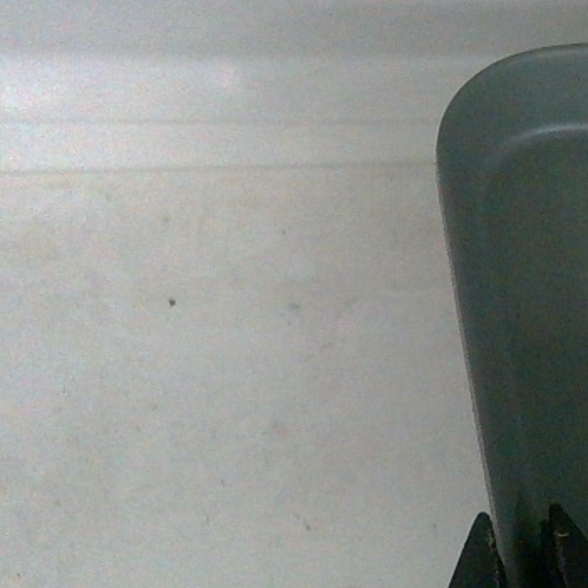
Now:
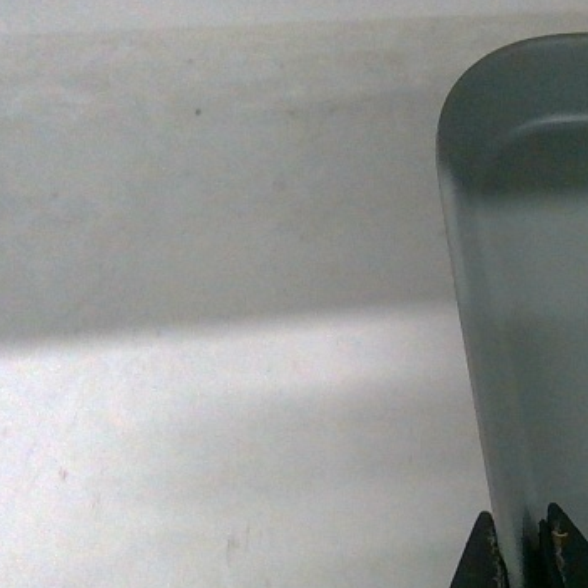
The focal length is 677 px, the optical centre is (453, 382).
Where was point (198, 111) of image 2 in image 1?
[172, 300]
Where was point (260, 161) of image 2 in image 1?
[252, 387]
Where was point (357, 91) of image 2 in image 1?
[380, 274]
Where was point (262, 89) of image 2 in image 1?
[257, 267]
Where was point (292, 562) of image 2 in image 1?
out of view
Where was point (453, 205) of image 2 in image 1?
moved
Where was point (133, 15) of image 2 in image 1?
[94, 154]
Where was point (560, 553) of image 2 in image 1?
on the gripper
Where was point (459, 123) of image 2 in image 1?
moved
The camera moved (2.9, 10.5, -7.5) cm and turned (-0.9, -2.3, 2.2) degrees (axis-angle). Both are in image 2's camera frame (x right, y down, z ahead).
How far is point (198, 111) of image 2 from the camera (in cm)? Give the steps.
Match in image 1: (172, 300)
Lens distortion: small
Without the rotation = (172, 300) rotated by (0.9, 2.3, -2.2) degrees = (200, 301)
Parallax in y = 301 - 111 = 190 px
Pixels from centre = 301 - 382 = -81 px
Depth = (focal length * move down - pixels from centre * move ahead) / parallax = (677 * 10.5 - (-81) * (-7.5)) / 190 = (7108.5 - 607.5) / 190 = 6501 / 190 = 34.2 cm
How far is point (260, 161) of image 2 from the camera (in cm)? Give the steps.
Match in image 1: (252, 387)
Lens distortion: small
Without the rotation = (252, 387) rotated by (0.9, 2.3, -2.2) degrees = (281, 383)
Parallax in y = 383 - 161 = 222 px
Pixels from centre = 383 - 382 = 1 px
Depth = (focal length * move down - pixels from centre * move ahead) / parallax = (677 * 10.5 - 1 * (-7.5)) / 222 = (7108.5 - (-7.5)) / 222 = 7116 / 222 = 32.1 cm
